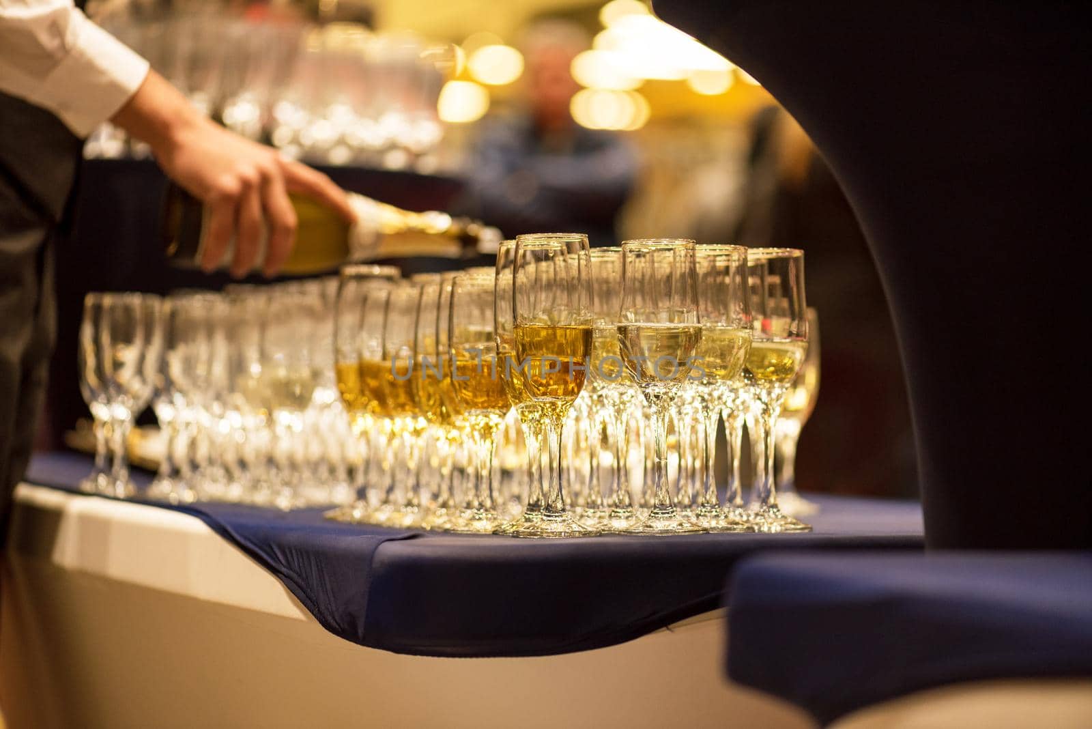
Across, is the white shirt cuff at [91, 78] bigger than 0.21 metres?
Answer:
no
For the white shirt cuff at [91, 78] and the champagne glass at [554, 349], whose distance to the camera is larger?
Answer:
white shirt cuff
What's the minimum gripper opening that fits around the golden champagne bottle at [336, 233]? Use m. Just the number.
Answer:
0.07
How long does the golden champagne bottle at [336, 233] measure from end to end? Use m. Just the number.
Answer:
0.31
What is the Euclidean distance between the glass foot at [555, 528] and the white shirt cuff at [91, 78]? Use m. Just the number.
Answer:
0.62
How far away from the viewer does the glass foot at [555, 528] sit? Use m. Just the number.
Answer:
1.29
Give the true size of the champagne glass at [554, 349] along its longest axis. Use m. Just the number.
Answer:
0.20
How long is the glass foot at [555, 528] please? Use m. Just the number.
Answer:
0.06
